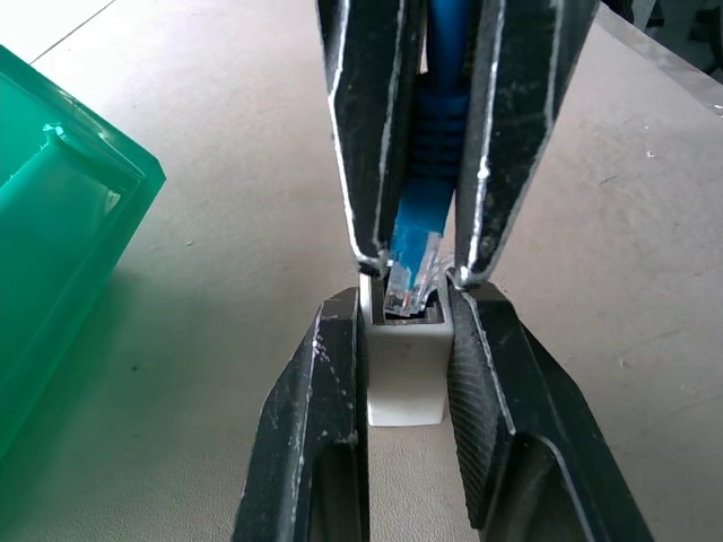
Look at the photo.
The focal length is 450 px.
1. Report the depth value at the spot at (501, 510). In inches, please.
2.5in
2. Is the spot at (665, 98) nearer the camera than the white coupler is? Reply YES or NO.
NO
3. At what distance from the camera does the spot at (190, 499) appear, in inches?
3.8in
